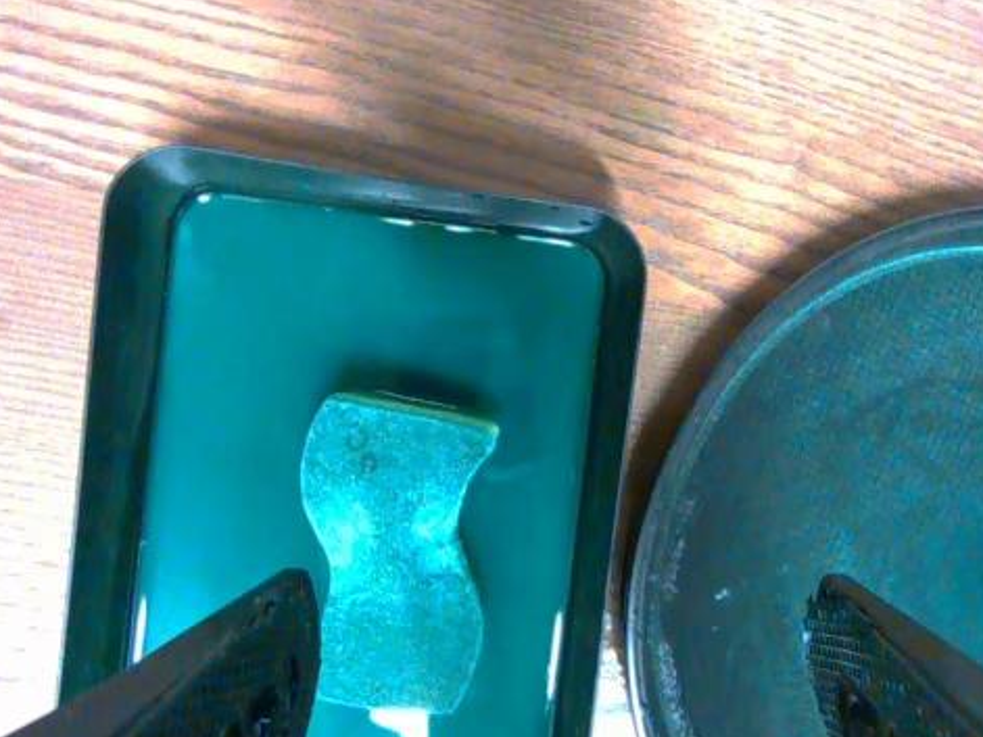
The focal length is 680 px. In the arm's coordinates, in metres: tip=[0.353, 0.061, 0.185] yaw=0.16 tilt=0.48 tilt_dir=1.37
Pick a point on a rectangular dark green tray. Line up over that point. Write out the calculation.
Rectangular dark green tray: at (176, 178)
Going straight down, the gripper lands at: (481, 454)
Error right in the image ≈ -0.110 m
Error up in the image ≈ 0.101 m
Image right, in the arm's axes = (cos(yaw), sin(yaw)) = (cos(0.16), sin(0.16)) = (0.987, 0.159)
Image up, in the arm's axes = (-sin(yaw), cos(yaw)) = (-0.159, 0.987)
Move = error right · image right + error up · image up = -0.110 · (0.987, 0.159) + 0.101 · (-0.159, 0.987) = (-0.125, 0.082) m
Target = tip + move = (0.353, 0.061) + (-0.125, 0.082) = (0.228, 0.143) m
Length of the move = √((-0.125)² + 0.082²) = 0.149 m
Lined up before moving (within 0.02 m)? 0.149 ≥ 0.02, so no
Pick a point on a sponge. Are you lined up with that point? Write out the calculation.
Sponge: at (395, 452)
Going straight down, the gripper lands at: (481, 454)
Error right in the image ≈ -0.031 m
Error up in the image ≈ 0.002 m
Image right, in the arm's axes = (cos(yaw), sin(yaw)) = (cos(0.16), sin(0.16)) = (0.987, 0.159)
Image up, in the arm's axes = (-sin(yaw), cos(yaw)) = (-0.159, 0.987)
Move = error right · image right + error up · image up = -0.031 · (0.987, 0.159) + 0.002 · (-0.159, 0.987) = (-0.031, -0.003) m
Target = tip + move = (0.353, 0.061) + (-0.031, -0.003) = (0.322, 0.058) m
Length of the move = √((-0.031)² + (-0.003)²) = 0.031 m
Lined up (within 0.02 m)? 0.031 ≥ 0.02, so no
